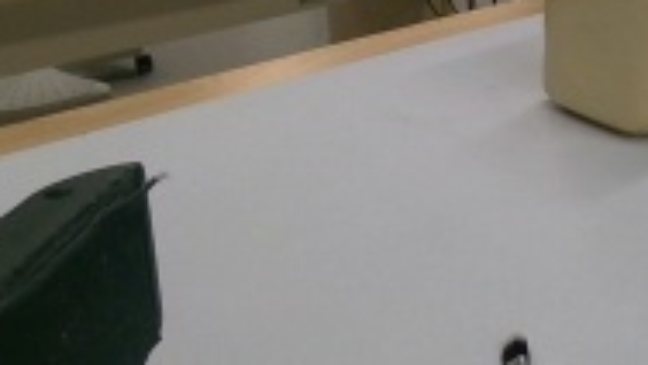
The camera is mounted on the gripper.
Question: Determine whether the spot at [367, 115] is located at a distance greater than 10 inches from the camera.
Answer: yes

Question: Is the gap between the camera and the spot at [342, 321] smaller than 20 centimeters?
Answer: no

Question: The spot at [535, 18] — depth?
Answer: approximately 55.6 centimeters

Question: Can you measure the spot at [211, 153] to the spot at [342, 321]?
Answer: approximately 15.9 centimeters

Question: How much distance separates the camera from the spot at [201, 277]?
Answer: approximately 30.7 centimeters

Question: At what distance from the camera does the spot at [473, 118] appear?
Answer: approximately 41.1 centimeters

